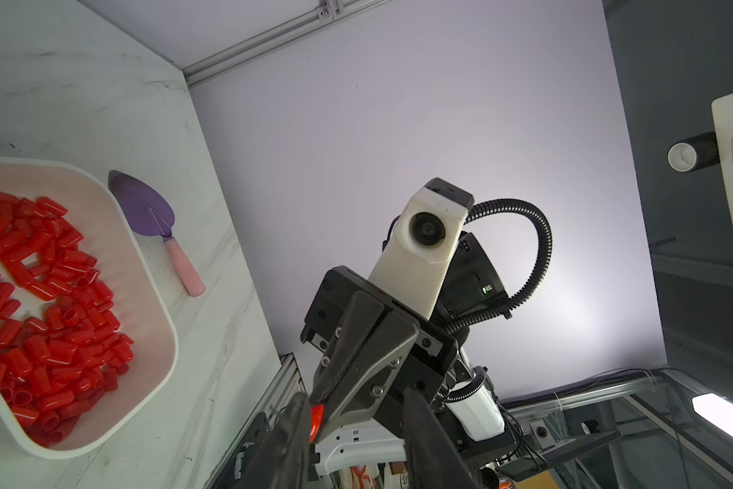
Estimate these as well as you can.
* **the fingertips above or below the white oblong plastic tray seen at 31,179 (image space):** below
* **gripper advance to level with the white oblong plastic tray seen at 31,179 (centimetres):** 21.6
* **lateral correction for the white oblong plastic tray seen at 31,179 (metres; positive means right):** -0.328
